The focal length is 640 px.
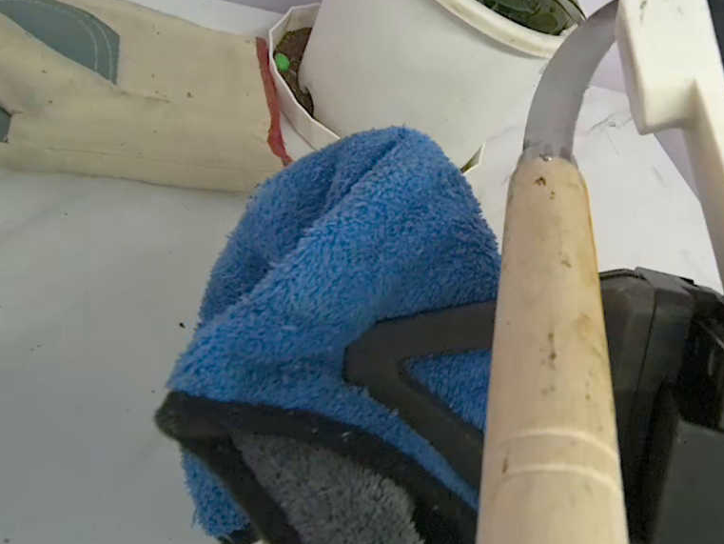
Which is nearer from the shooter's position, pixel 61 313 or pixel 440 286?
pixel 440 286

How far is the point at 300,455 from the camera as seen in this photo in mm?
175

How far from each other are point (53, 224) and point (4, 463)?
10.7cm

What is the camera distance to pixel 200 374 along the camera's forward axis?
17.8 centimetres

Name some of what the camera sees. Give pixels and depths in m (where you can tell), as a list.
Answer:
- blue rag (336, 253): 0.171 m
- small sickle (555, 393)

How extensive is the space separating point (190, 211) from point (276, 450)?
22.5 centimetres

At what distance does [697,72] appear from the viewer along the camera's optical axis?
0.137 metres

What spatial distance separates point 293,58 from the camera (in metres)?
0.481

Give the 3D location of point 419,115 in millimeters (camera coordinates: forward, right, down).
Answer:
(410, 38, -92)

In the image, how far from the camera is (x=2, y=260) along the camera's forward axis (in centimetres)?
32.9

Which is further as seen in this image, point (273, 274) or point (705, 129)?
point (273, 274)

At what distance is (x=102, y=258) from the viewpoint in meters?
0.347

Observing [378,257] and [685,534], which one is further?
[378,257]

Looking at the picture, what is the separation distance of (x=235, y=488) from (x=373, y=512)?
0.114 ft

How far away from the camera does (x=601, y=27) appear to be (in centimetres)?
15.9

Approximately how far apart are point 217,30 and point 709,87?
0.399 meters

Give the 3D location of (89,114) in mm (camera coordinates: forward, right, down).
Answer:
(369, -123, -72)

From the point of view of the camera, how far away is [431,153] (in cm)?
19.0
